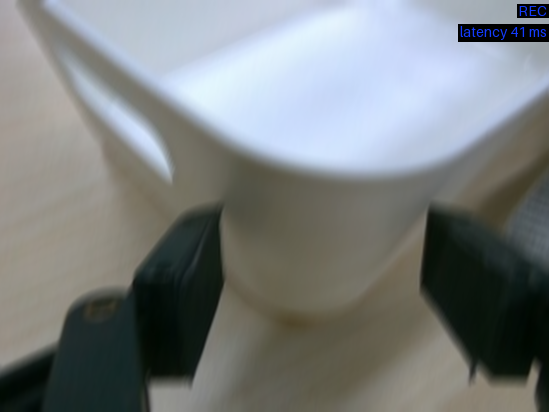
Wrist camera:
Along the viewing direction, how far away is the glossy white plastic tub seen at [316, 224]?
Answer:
8.1cm
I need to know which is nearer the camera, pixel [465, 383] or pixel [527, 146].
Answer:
Pixel [465, 383]
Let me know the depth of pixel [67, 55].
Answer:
14.7cm
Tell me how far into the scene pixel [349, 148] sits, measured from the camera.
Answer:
20.2cm
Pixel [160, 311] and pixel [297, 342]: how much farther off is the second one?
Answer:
7.4cm
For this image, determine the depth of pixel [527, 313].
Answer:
6.6cm
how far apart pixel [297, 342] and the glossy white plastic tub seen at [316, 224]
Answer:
7.9cm
